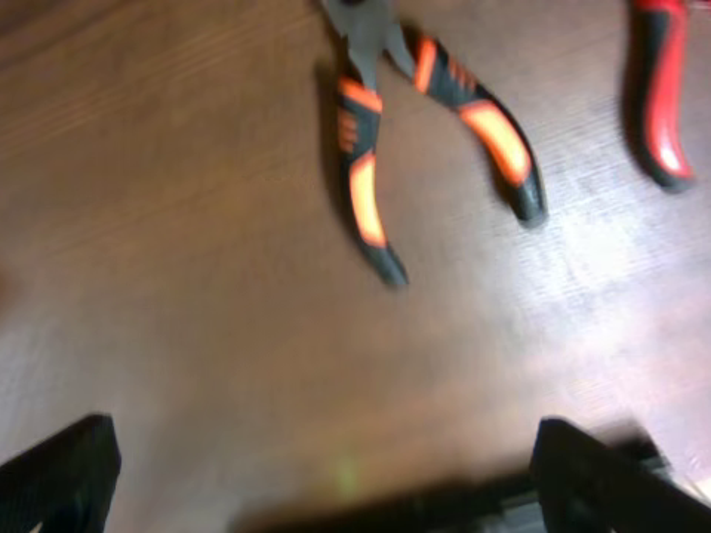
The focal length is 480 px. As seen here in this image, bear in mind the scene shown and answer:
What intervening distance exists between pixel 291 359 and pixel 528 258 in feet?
0.422

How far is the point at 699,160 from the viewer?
219mm

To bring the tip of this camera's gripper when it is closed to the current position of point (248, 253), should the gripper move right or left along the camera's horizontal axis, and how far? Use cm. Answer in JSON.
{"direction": "left", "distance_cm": 4.3}

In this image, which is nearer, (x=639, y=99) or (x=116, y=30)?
(x=116, y=30)

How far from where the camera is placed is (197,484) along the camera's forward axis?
0.963 feet

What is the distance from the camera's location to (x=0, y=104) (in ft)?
0.577

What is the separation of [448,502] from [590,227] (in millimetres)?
206

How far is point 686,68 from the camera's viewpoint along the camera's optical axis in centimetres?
19.9

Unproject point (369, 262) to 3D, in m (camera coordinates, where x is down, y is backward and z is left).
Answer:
(-0.002, -0.227, -0.006)

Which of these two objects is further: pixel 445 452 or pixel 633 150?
pixel 445 452

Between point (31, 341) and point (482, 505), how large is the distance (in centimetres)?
28.8

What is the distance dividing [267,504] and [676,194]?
288 mm

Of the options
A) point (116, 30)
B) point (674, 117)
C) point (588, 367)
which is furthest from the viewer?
point (588, 367)

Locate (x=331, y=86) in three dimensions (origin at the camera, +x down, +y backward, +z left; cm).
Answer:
(-7.0, -18.7, 1.0)

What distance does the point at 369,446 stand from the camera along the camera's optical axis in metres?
0.290

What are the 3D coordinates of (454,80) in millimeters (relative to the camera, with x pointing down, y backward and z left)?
(-67, -176, -35)

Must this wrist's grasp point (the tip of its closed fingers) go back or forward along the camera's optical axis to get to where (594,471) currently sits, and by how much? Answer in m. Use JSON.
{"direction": "back", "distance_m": 0.018}

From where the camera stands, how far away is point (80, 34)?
16.8cm

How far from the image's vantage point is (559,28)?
186 millimetres

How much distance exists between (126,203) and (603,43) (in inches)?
8.01

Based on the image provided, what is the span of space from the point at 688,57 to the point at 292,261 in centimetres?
18.2

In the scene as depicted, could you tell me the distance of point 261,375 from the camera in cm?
25.5

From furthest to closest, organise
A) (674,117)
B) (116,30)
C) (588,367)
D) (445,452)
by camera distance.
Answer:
(445,452) > (588,367) > (674,117) > (116,30)

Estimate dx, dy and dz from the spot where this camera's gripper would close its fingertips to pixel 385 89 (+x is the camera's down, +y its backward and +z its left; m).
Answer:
(-0.104, -0.095, -0.018)

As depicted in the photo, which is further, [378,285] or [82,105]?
[378,285]

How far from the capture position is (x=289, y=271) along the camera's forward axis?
0.226 m

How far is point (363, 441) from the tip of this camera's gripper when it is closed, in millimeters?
207
